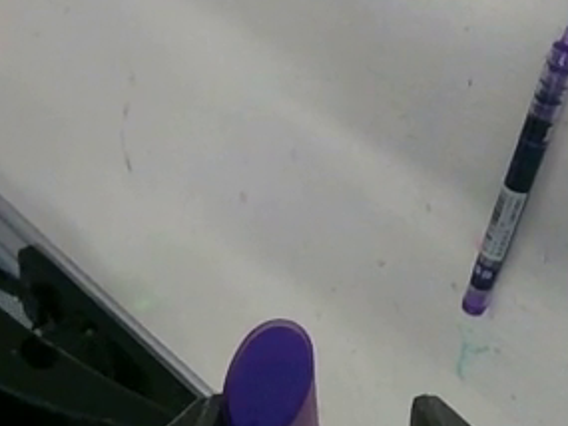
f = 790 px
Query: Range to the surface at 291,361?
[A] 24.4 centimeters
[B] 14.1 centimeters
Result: [B] 14.1 centimeters
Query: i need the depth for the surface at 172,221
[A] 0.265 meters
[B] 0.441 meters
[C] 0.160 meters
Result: [B] 0.441 meters
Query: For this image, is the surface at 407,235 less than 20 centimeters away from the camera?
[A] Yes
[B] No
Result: [B] No
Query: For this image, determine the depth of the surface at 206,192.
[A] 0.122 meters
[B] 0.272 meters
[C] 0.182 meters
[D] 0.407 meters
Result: [D] 0.407 meters
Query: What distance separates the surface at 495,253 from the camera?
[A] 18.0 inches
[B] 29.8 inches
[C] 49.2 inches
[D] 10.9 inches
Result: [D] 10.9 inches
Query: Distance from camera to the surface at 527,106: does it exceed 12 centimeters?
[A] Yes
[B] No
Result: [A] Yes
